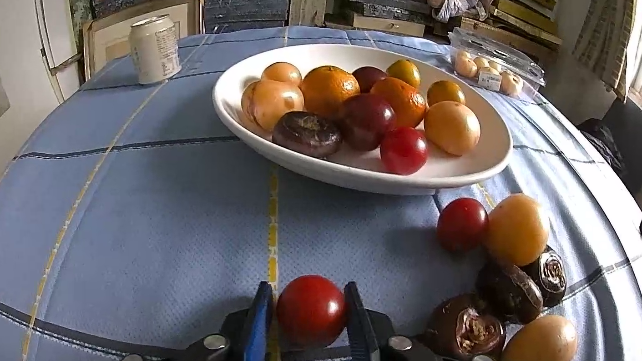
Question: A robot computes the horizontal offset from the red tomato at (312, 309) to the orange-yellow fruit at (517, 229) in image pixels, with x increasing rightward. Is that offset positive or negative?
1. positive 2. negative
Answer: 1

Question: The arm sets a ruler down so it separates the red tomato at (312, 309) from the orange-yellow fruit at (517, 229). Which side of the ruler is the orange-yellow fruit at (517, 229) on in the image, left or right?
1. right 2. left
Answer: 1

